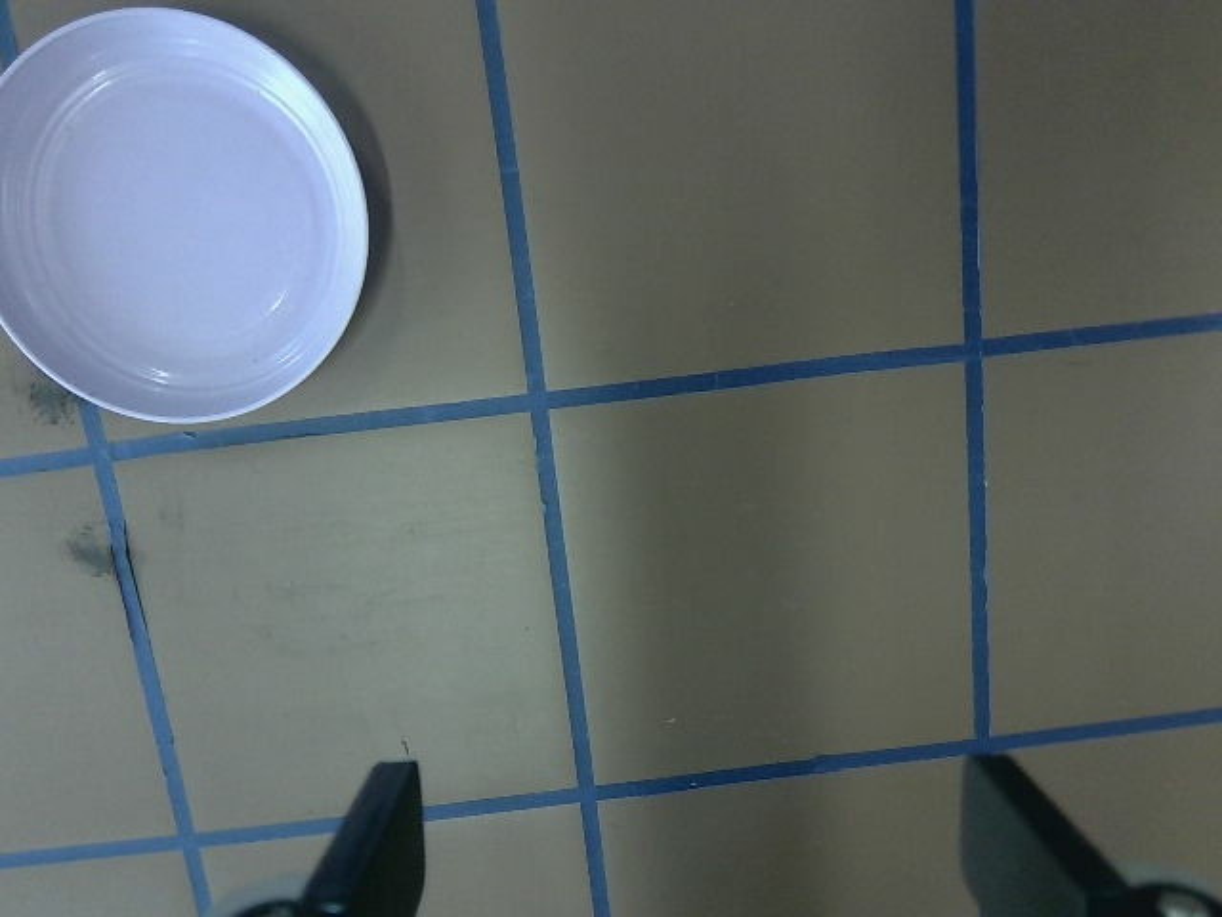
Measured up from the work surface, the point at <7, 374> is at 0.0 centimetres.
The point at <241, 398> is 1.9 centimetres above the work surface.
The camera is 48.0 centimetres above the work surface.
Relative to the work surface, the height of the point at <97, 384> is 1.9 centimetres.
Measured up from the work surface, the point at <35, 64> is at 2.3 centimetres.
